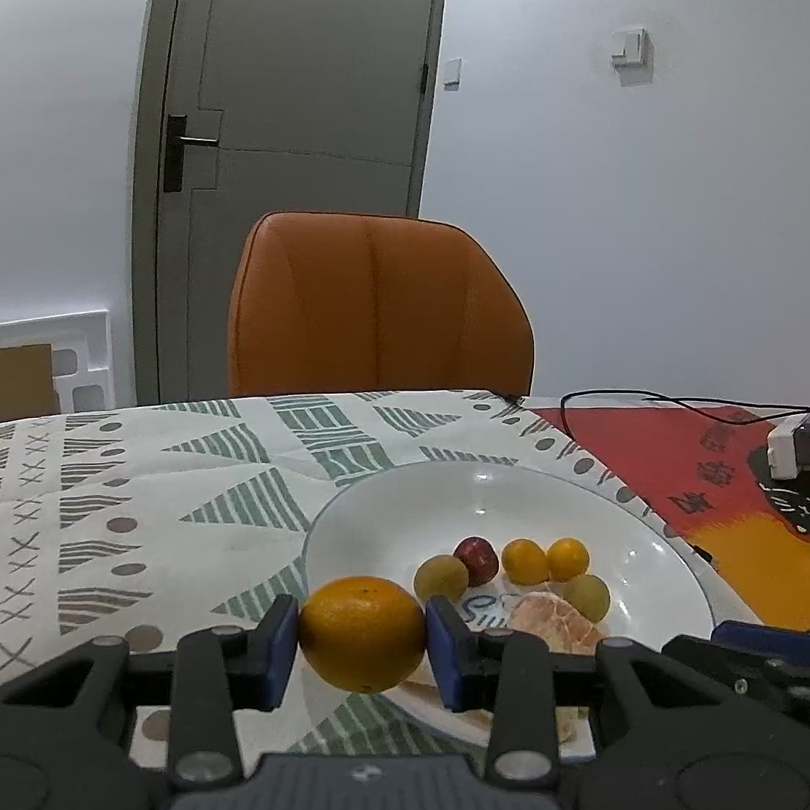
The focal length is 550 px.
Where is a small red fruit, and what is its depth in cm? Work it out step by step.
Position in the image: (477, 552)
Endpoints: (466, 538), (488, 580)
Apparent size = sqrt((488 - 466)^2 + (580 - 538)^2) = 47 px
Real size: about 2.5 cm
Distance = focal length * real size / apparent size = 550 * 2.5 / 47 = 29.3 cm
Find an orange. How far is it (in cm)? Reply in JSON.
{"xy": [363, 631], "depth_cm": 13.1}
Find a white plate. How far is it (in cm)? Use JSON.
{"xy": [388, 522], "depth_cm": 29.3}
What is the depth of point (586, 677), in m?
0.092
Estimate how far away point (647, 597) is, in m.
0.263
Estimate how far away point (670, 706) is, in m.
0.076
